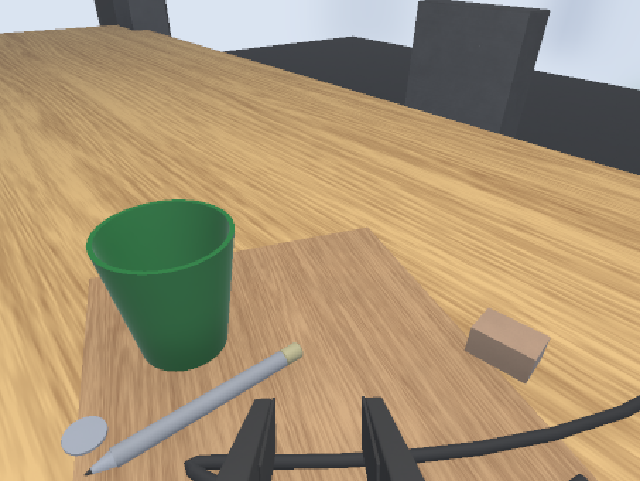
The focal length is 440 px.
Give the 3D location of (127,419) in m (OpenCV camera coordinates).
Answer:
(-0.106, 0.099, 0.238)

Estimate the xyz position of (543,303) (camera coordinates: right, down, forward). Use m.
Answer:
(0.168, 0.048, 0.330)

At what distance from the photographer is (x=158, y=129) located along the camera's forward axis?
2.096 ft

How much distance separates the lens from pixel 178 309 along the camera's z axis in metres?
0.23

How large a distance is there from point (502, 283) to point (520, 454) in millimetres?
151

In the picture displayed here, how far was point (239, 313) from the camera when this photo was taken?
1.024 feet

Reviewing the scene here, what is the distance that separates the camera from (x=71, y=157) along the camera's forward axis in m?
0.54

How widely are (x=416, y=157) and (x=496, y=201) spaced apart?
135mm

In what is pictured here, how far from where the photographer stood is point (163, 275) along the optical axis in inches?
8.41

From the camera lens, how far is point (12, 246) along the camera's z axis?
0.38m

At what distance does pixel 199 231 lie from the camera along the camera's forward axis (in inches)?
11.10

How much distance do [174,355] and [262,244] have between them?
153 mm

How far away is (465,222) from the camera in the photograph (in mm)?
431
